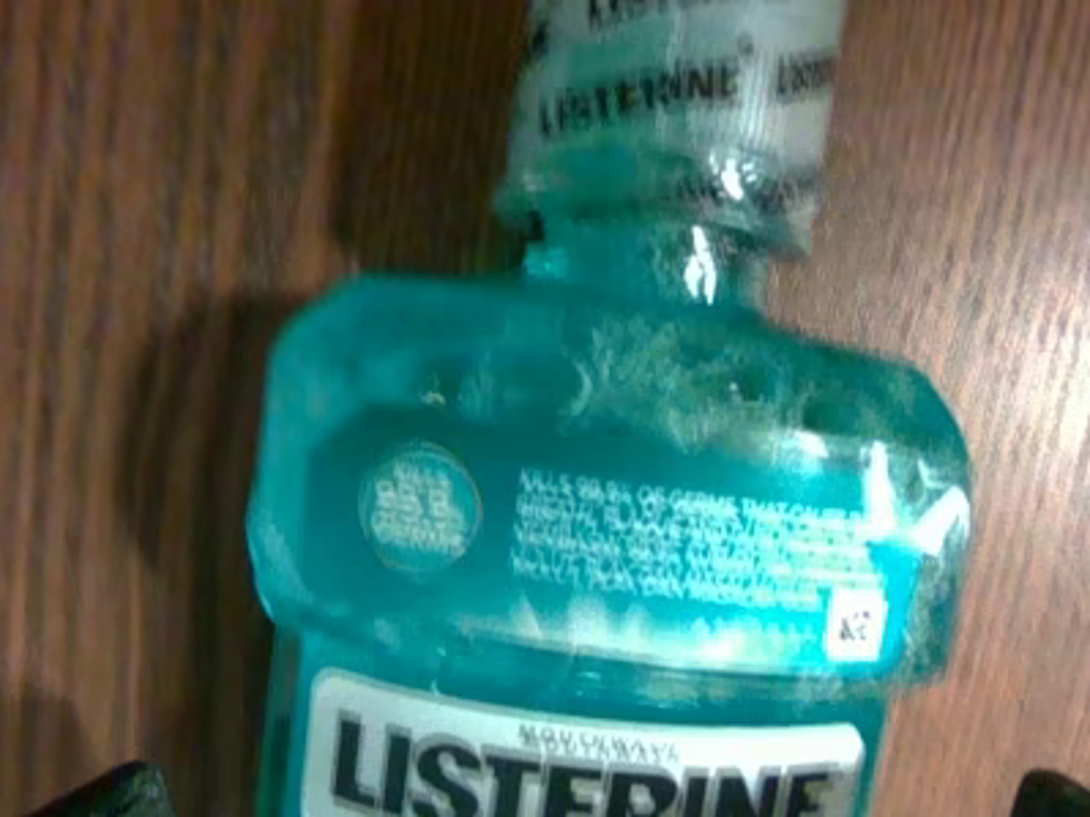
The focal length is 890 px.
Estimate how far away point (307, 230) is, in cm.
11.1
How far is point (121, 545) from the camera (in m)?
0.114
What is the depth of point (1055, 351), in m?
0.120
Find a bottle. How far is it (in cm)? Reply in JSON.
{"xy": [607, 515], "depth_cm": 7.8}
